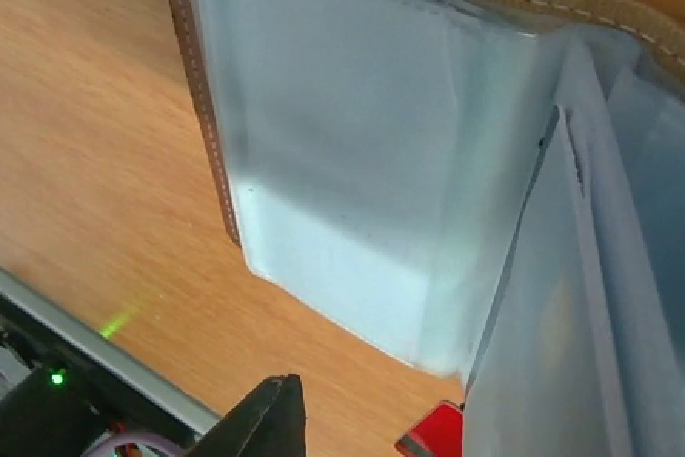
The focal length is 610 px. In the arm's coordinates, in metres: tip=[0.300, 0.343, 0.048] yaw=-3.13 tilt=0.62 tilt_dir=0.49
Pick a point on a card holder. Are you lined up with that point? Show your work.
Card holder: at (382, 74)
Spot straight below the gripper: (491, 289)
Error right in the picture: about -0.022 m
Error up in the picture: about 0.040 m
Picture right, in the arm's axes = (cos(yaw), sin(yaw)) = (cos(-3.13), sin(-3.13)) = (-1.000, -0.012)
Picture up, in the arm's axes = (-sin(yaw), cos(yaw)) = (0.012, -1.000)
Move = error right * picture right + error up * picture up = -0.022 * (-1.000, -0.012) + 0.040 * (0.012, -1.000) = (0.022, -0.040) m
New position = tip + move = (0.300, 0.343) + (0.022, -0.040) = (0.322, 0.303) m
Length of the move = sqrt(0.022^2 + (-0.040)^2) = 0.046 m
Lined up (within 0.02 m)? 0.046 >= 0.02, so no
